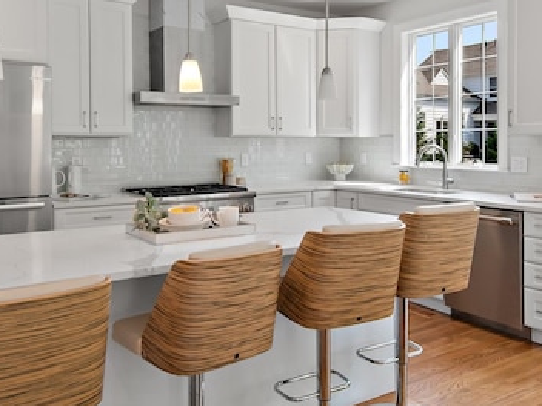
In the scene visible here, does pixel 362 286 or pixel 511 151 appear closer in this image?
pixel 362 286

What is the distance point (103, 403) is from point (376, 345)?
4.43ft

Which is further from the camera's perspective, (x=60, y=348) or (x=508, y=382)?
(x=508, y=382)

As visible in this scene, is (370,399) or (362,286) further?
(370,399)

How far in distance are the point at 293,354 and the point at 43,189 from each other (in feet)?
6.53

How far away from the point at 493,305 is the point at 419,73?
2.33 meters

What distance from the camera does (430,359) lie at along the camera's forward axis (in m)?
3.51

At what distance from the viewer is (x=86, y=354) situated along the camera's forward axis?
1.46 metres

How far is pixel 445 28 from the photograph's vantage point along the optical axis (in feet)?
16.1

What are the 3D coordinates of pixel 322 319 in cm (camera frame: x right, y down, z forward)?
(18, 41, 203)

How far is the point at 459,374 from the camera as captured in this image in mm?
3280

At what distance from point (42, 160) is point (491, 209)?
3.03 metres

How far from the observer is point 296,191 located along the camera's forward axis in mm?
4915

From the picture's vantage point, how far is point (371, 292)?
2.10 metres

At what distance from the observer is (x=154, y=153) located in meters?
4.72

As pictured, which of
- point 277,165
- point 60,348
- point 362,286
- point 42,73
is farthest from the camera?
point 277,165

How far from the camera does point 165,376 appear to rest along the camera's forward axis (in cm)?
225

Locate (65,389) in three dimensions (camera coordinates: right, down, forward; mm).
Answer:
(-521, 469, 1431)

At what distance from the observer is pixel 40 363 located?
137 cm

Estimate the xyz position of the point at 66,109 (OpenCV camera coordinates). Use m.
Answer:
(-1.51, -0.69, 4.00)

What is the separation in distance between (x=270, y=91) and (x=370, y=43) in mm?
1151

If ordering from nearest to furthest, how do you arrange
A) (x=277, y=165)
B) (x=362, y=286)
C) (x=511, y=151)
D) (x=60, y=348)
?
(x=60, y=348) → (x=362, y=286) → (x=511, y=151) → (x=277, y=165)

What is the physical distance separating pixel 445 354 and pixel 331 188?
6.42ft
